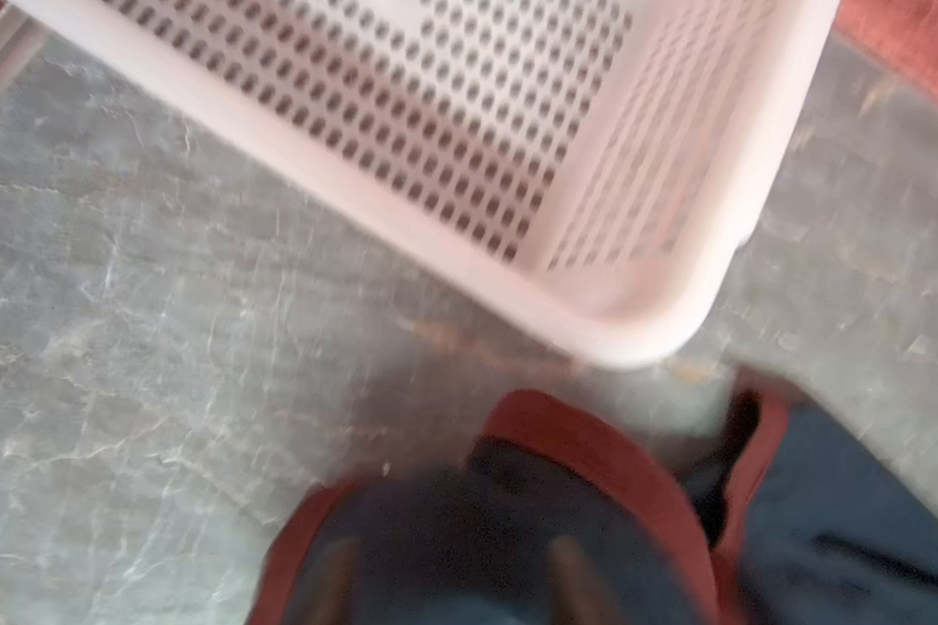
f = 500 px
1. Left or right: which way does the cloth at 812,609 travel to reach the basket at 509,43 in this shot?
left
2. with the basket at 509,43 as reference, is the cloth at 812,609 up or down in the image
down
